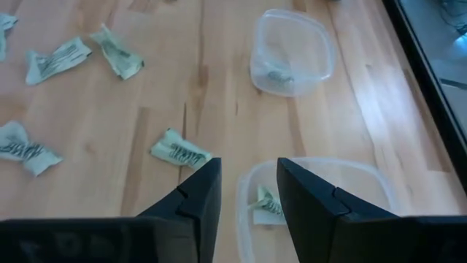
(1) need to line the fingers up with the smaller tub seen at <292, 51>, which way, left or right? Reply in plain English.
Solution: To grasp the smaller tub seen at <292, 51>, the jaws have to slide right.
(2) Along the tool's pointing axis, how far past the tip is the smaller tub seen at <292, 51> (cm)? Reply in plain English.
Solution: The forward offset of the smaller tub seen at <292, 51> from the gripper's fingertips along the gripper's axis is 24.4 cm.
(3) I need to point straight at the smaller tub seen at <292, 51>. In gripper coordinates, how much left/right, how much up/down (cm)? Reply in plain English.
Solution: In the gripper's own frame, pointing the fingers straight at the smaller tub seen at <292, 51> calls for a shift of 7.0 cm to the right and 4.2 cm up.
